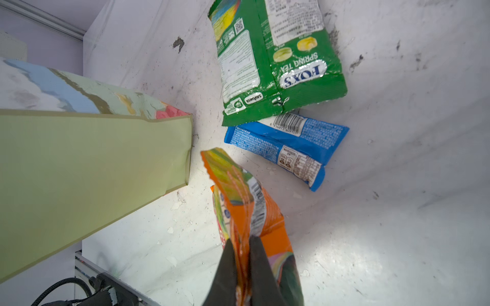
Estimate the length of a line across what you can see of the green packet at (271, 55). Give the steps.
True span ≈ 12.2 cm
Endpoints: (219, 63), (332, 48)
Span in the image = √((332 - 219)² + (63 - 48)²) = 114 px
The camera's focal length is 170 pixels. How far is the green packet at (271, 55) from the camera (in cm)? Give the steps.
Depth = focal length × true span / span in the image = 170 × 12.2 / 114 = 18.2 cm
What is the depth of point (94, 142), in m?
0.15
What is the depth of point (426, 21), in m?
0.14
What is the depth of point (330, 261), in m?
0.16
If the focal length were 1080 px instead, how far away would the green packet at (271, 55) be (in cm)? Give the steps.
Depth = focal length × true span / span in the image = 1080 × 12.2 / 114 = 115.6 cm
